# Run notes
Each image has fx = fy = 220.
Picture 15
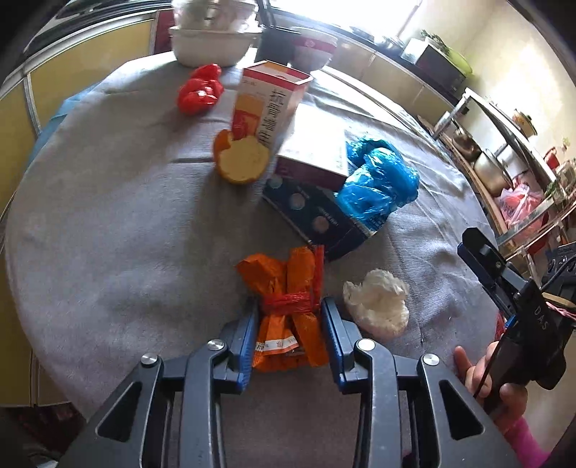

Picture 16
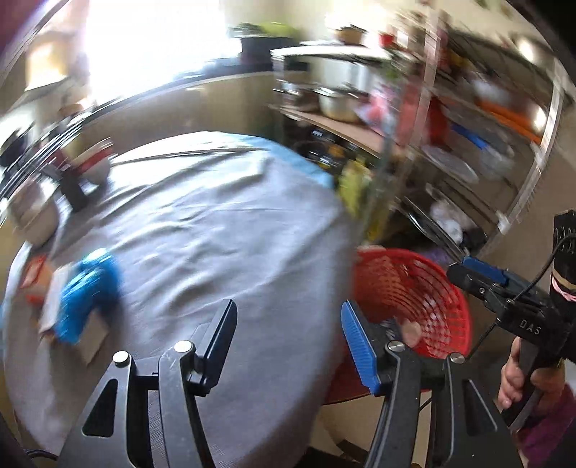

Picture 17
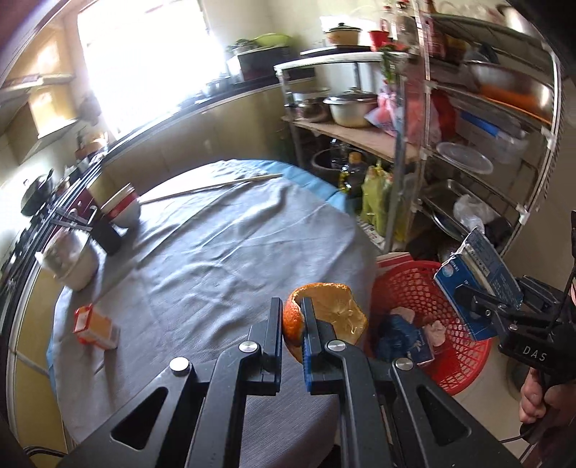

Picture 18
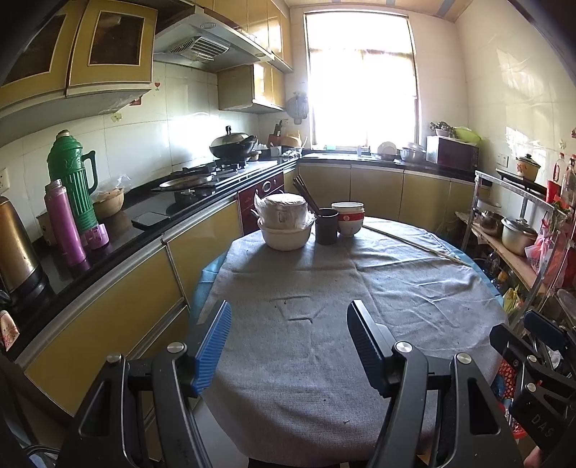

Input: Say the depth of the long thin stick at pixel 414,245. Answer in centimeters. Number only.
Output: 68.7
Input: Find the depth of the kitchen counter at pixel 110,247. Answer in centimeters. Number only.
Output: 40.4
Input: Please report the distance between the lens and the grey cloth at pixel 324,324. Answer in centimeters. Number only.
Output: 42.4
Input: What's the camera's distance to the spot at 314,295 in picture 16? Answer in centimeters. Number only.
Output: 23.8
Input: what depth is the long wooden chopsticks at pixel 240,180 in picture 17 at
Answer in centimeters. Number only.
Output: 54.5
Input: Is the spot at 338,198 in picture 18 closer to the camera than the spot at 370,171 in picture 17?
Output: No
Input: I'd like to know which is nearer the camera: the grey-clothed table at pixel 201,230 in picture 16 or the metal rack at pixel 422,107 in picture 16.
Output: grey-clothed table
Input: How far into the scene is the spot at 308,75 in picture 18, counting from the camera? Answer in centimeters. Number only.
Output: 173.9
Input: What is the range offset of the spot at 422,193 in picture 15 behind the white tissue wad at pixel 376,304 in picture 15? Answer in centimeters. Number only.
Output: 14.3
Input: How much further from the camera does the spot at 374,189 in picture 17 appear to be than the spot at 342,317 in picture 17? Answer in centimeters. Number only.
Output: 61.5
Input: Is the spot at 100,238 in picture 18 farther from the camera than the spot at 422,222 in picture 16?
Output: No
